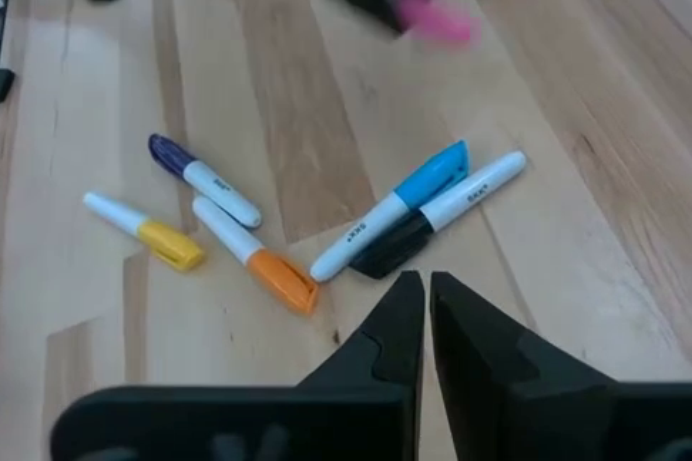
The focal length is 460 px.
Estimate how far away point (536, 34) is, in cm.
23.3
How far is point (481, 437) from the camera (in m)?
0.069
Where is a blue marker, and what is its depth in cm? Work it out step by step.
Pixel: (440, 174)
Endpoints: (311, 270), (468, 152)
Apparent span = √((468 - 311)² + (270 - 152)²) = 196 px
True span ≈ 8.6 cm
Depth = focal length × true span / apparent span = 460 × 8.6 / 196 = 20.2 cm
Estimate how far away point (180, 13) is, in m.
0.309
